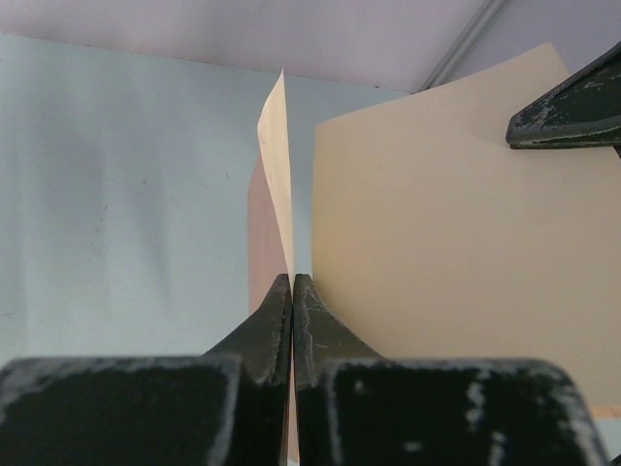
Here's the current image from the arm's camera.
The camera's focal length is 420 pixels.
Depth of pixel (78,159) from the viewer?
A: 21.7 cm B: 15.0 cm C: 45.5 cm D: 31.4 cm
C
Depth of pixel (392,292) from the viewer?
A: 14.1 cm B: 4.7 cm C: 6.8 cm D: 9.8 cm
A
Depth of pixel (502,116) from the viewer?
A: 9.8 cm B: 16.3 cm
B
Depth of pixel (215,104) from the viewer?
A: 496.3 cm B: 60.6 cm C: 246.3 cm D: 122.2 cm
B
Depth of pixel (249,162) from the viewer?
A: 30.2 cm B: 56.6 cm
B
Depth of pixel (605,258) from the viewer?
A: 3.9 cm B: 6.9 cm C: 21.6 cm D: 12.2 cm
D
i need the depth for pixel (276,32)
A: 67.1 cm B: 129.8 cm
A
How much distance lies between pixel (502,116) and pixel (392,292), point to point?
A: 4.5 cm B: 8.3 cm
B
